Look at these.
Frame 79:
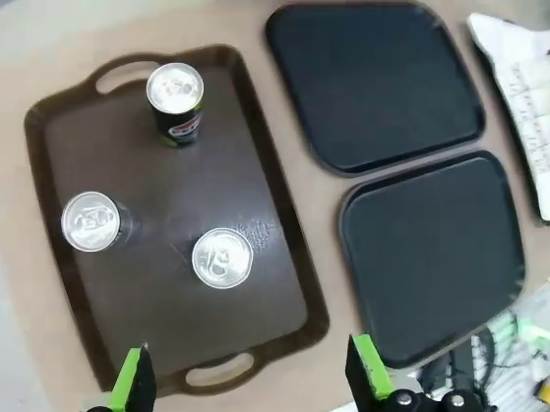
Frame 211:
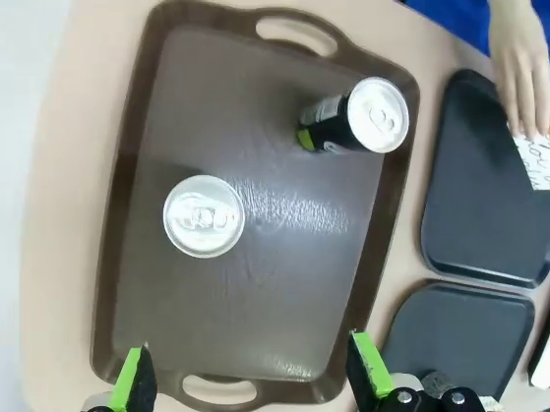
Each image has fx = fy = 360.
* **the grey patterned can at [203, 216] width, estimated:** 2 in
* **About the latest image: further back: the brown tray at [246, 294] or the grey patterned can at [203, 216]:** the brown tray
